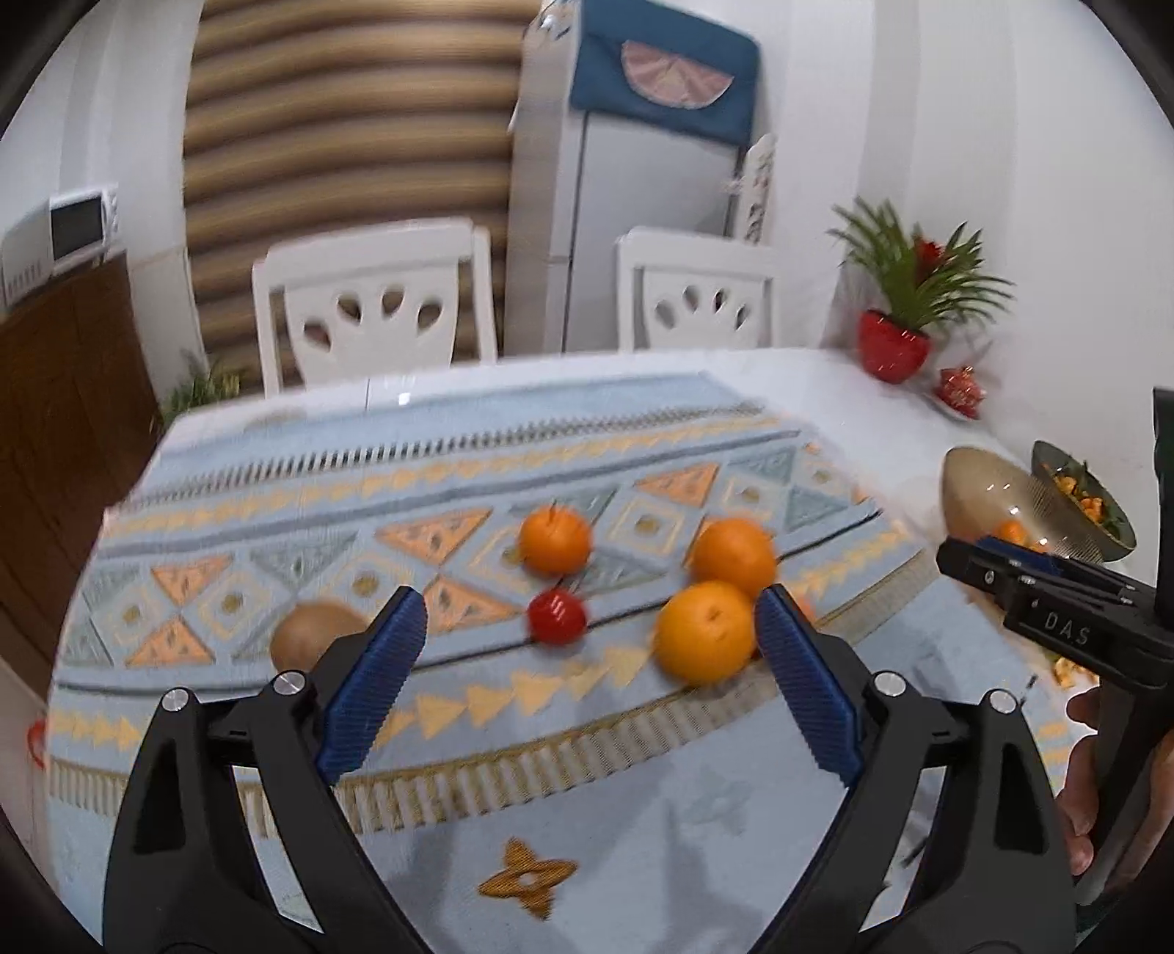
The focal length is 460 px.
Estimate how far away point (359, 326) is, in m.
0.59
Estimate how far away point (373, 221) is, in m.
1.34
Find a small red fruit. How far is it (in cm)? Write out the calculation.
Pixel: (556, 614)
Opposite edges: (528, 622), (584, 611)
Size in pixels = √((584 - 528)² + (622 - 611)²) = 57 px
True size ≈ 3.1 cm
Depth = focal length × true size / size in pixels = 460 × 3.1 / 57 = 25.0 cm
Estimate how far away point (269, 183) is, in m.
1.07
